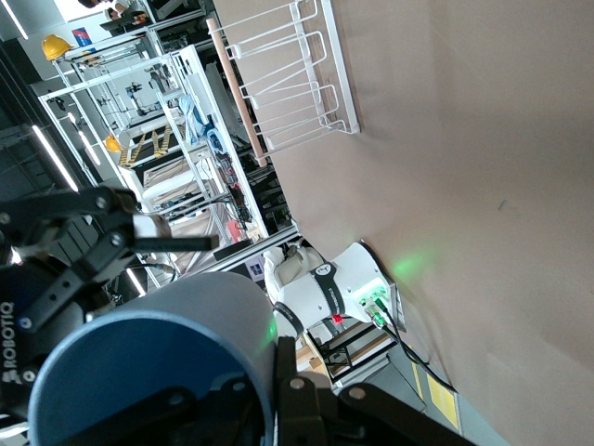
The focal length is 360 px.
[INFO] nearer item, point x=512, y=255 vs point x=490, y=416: point x=512, y=255
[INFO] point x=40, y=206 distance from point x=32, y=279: 46 millimetres
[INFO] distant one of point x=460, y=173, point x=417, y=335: point x=417, y=335
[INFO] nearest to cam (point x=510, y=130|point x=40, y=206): point x=40, y=206
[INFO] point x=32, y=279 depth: 222 millimetres
